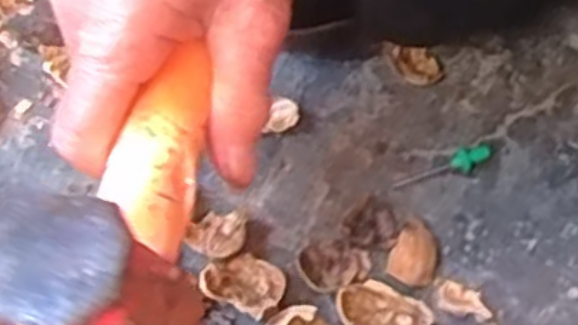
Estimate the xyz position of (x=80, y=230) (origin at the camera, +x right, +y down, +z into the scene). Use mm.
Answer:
(-48, 16, 211)

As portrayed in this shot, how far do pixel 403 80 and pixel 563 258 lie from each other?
3.82 inches

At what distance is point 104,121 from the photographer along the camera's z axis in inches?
10.38

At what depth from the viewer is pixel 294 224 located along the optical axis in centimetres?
36.4

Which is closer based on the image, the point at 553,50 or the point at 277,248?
the point at 277,248

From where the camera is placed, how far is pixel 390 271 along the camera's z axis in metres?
0.351

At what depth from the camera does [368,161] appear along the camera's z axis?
37.6 centimetres

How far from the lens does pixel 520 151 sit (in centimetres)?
38.0

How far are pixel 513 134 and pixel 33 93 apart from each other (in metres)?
0.199

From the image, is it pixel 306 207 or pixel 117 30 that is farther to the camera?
pixel 306 207

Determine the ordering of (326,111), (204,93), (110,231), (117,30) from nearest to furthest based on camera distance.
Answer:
(110,231)
(117,30)
(204,93)
(326,111)

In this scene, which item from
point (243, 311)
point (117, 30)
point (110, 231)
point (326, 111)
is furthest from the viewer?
point (326, 111)

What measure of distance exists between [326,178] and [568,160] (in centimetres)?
9.9

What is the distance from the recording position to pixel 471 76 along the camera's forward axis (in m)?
0.394

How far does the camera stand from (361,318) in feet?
1.135

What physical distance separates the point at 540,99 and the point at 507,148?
1.11 inches

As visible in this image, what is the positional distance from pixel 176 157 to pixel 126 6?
1.77 inches

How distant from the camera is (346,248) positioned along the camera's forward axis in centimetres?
35.4

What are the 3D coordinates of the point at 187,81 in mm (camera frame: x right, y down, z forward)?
(-30, -24, 276)

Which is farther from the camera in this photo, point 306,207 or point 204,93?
point 306,207

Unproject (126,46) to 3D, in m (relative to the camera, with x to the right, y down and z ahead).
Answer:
(-0.045, -0.032, 0.254)

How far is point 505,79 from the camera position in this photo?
39.4 centimetres

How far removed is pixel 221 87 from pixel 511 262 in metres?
0.148
